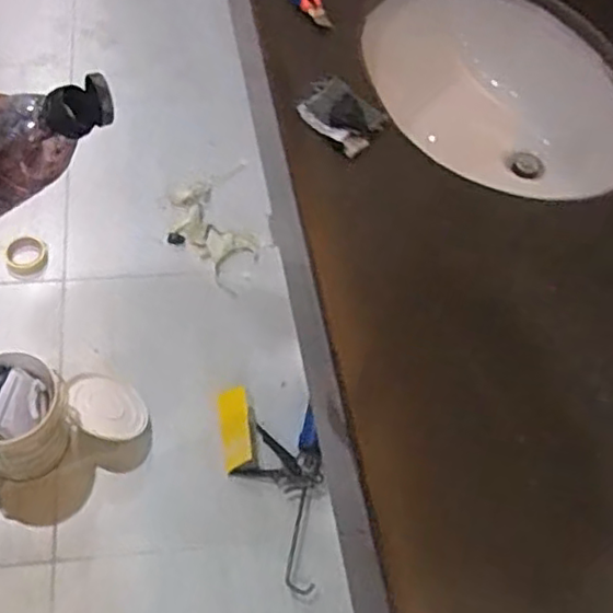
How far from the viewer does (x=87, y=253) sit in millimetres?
1652

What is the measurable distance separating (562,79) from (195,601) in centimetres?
106.4

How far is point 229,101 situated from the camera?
2010mm

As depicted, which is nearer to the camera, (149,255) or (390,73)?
(390,73)

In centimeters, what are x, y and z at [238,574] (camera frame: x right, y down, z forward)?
(-13.1, 48.6, 132.4)

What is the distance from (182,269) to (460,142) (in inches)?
30.78

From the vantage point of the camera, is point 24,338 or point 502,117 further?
point 24,338

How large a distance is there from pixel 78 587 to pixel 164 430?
32.3cm

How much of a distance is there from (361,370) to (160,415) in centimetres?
66.6

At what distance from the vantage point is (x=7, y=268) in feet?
5.16

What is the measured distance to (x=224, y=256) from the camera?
1.70 metres

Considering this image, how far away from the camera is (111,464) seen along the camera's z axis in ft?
4.57

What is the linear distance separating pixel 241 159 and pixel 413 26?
888 millimetres

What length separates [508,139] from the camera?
3.612 ft

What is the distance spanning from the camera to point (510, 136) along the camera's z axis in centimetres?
109.8

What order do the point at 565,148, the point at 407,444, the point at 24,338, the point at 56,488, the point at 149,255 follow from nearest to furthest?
the point at 407,444 → the point at 565,148 → the point at 56,488 → the point at 24,338 → the point at 149,255

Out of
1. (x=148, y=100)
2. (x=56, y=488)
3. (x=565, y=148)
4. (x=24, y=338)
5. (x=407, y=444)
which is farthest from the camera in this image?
(x=148, y=100)

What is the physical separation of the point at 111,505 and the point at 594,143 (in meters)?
1.06

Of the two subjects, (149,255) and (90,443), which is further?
(149,255)

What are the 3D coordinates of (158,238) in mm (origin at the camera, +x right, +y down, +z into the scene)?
(-370, -170, 1691)

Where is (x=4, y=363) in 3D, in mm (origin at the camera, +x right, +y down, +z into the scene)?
(-564, 109, 1255)

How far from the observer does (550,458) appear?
94.0cm

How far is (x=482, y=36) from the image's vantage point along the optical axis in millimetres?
1058
